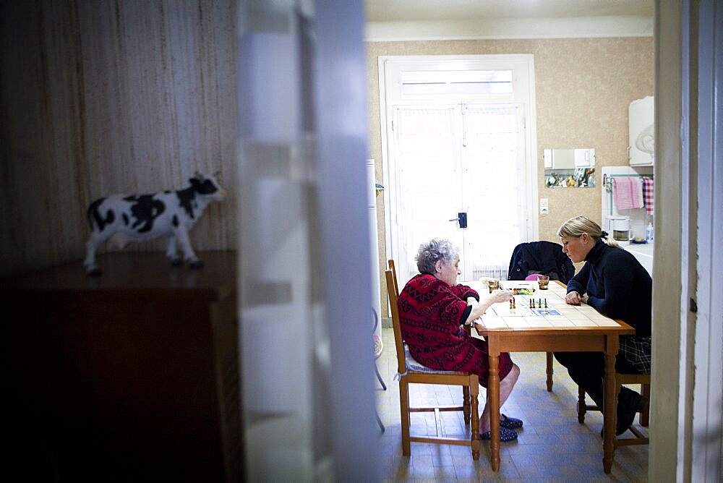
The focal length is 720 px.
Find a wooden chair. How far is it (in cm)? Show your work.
Position in the image: (429, 377)
Opposite edges: (384, 273), (473, 458)
Size in the image = √((473 − 384)² + (458 − 273)²) = 205 px
Physical size ≈ 106.4 cm
Distance = focal length × physical size ÷ size in the image = 720 × 106.4 ÷ 205 = 373.7 cm
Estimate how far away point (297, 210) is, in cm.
217.2
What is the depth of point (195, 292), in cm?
209.1
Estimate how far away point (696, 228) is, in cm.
260.8
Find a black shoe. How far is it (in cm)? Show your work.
Position in the image: (627, 409)
Opposite edges: (618, 435), (634, 391)
Size in the image = √((634 − 618)² + (435 − 391)²) = 47 px
Physical size ≈ 24.2 cm
Distance = focal length × physical size ÷ size in the image = 720 × 24.2 ÷ 47 = 370.7 cm
